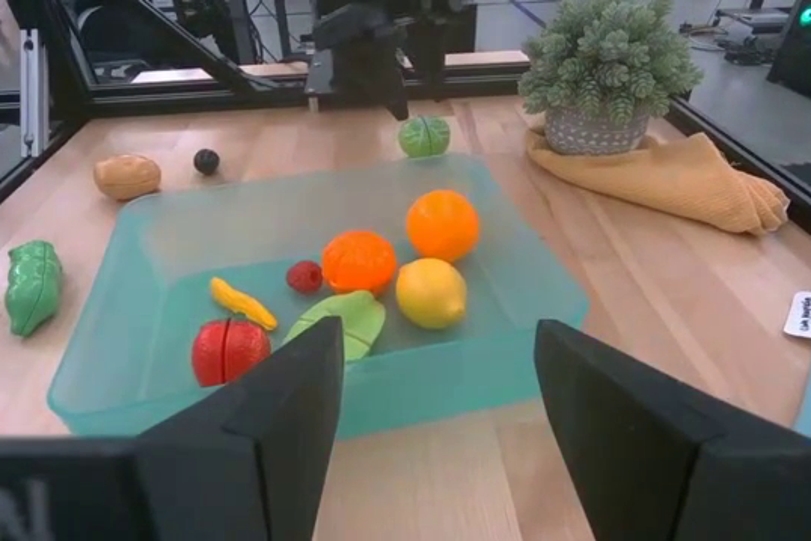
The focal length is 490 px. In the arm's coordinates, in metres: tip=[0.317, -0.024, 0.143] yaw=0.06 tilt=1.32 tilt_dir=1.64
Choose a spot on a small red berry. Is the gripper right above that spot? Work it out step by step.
Small red berry: pixel (305, 275)
Going straight down, the gripper lands: below the image
Offset right in the image ≈ -0.076 m
Offset up in the image ≈ 0.199 m
Image right, in the arm's axes = (cos(yaw), sin(yaw)) = (cos(0.06), sin(0.06)) = (0.998, 0.060)
Image up, in the arm's axes = (-sin(yaw), cos(yaw)) = (-0.060, 0.998)
Move = offset right × image right + offset up × image up = -0.076 × (0.998, 0.060) + 0.199 × (-0.060, 0.998) = (-0.088, 0.194) m
Target = tip + move = (0.317, -0.024) + (-0.088, 0.194) = (0.229, 0.170) m
Distance to move = √((-0.088)² + 0.194²) = 0.213 m
Lined up (within 0.02 m)? 0.213 ≥ 0.02, so no
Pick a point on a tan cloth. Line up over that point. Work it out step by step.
Tan cloth: pixel (680, 178)
Going straight down, the gripper lands: below the image
Offset right in the image ≈ 0.232 m
Offset up in the image ≈ 0.305 m
Image right, in the arm's axes = (cos(yaw), sin(yaw)) = (cos(0.06), sin(0.06)) = (0.998, 0.060)
Image up, in the arm's axes = (-sin(yaw), cos(yaw)) = (-0.060, 0.998)
Move = offset right × image right + offset up × image up = 0.232 × (0.998, 0.060) + 0.305 × (-0.060, 0.998) = (0.213, 0.318) m
Target = tip + move = (0.317, -0.024) + (0.213, 0.318) = (0.530, 0.294) m
Distance to move = √(0.213² + 0.318²) = 0.383 m
Lined up before moving (within 0.02 m)? 0.383 ≥ 0.02, so no
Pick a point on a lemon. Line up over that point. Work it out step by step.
Lemon: pixel (431, 294)
Going straight down, the gripper lands: below the image
Offset right in the image ≈ 0.009 m
Offset up in the image ≈ 0.155 m
Image right, in the arm's axes = (cos(yaw), sin(yaw)) = (cos(0.06), sin(0.06)) = (0.998, 0.060)
Image up, in the arm's axes = (-sin(yaw), cos(yaw)) = (-0.060, 0.998)
Move = offset right × image right + offset up × image up = 0.009 × (0.998, 0.060) + 0.155 × (-0.060, 0.998) = (0.000, 0.155) m
Target = tip + move = (0.317, -0.024) + (0.000, 0.155) = (0.317, 0.131) m
Distance to move = √(0.000² + 0.155²) = 0.155 m
Lined up before moving (within 0.02 m)? 0.155 ≥ 0.02, so no
